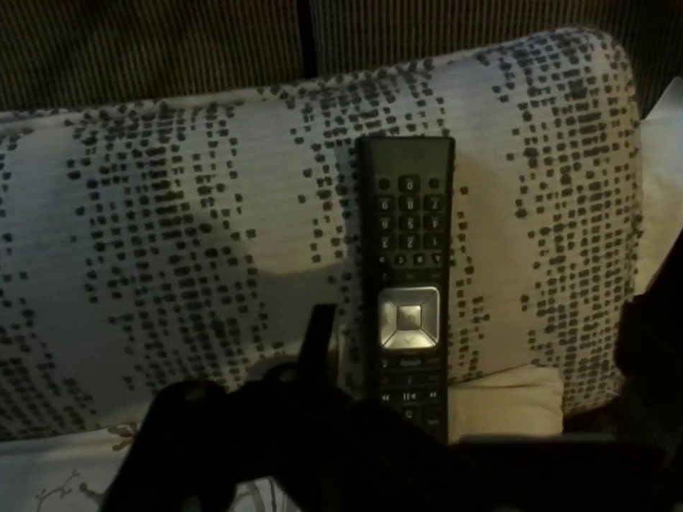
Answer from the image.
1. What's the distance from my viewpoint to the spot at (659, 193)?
42.0 centimeters.
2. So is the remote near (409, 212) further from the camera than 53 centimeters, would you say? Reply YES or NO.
NO.
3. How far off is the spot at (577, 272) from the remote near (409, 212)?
12.3 centimeters.
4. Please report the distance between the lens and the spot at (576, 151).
29.2 centimeters.
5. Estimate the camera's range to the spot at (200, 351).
30.4 centimeters.
